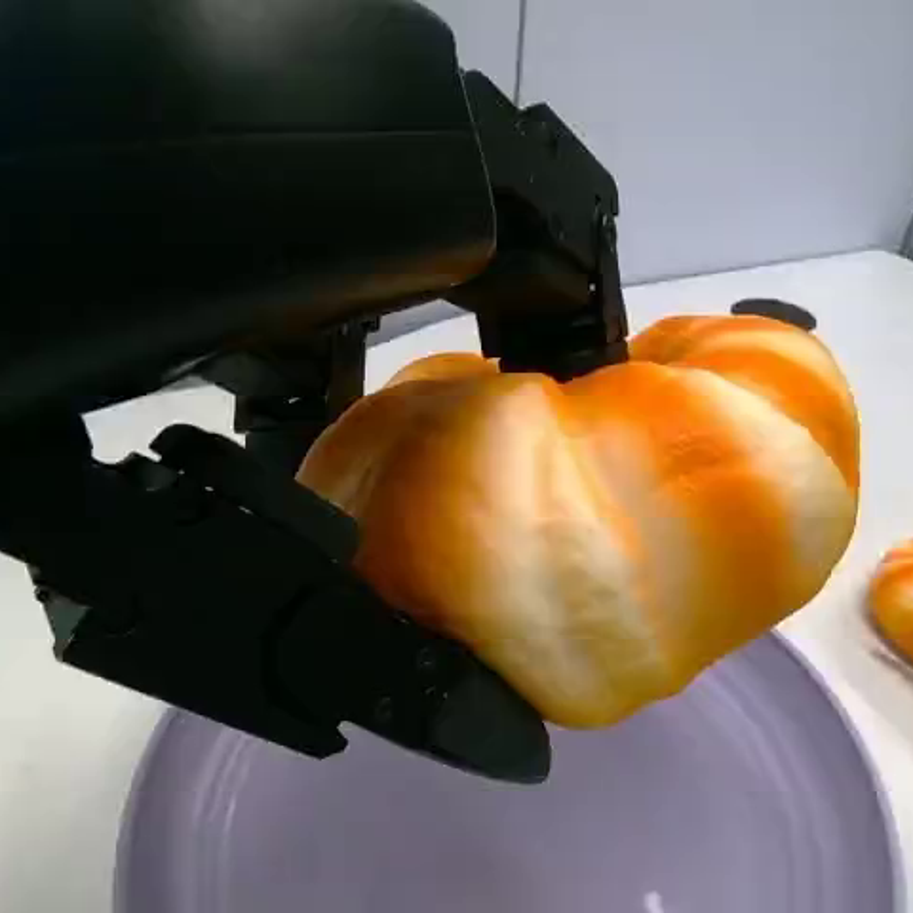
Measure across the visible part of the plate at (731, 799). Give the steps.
Real size ≈ 19.5 cm
Edge pixels: (137, 775), (872, 775)
Size in the image = 872 - 137 = 735 px
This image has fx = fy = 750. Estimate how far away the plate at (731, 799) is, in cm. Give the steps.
Distance from the camera = focal length · real size / size in the image = 750 · 19.5 / 735 = 19.9 cm
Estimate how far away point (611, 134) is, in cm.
43.7
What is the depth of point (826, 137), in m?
0.49
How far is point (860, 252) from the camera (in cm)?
56.9
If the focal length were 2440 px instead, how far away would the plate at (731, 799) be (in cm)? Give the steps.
Distance from the camera = focal length · real size / size in the image = 2440 · 19.5 / 735 = 64.7 cm
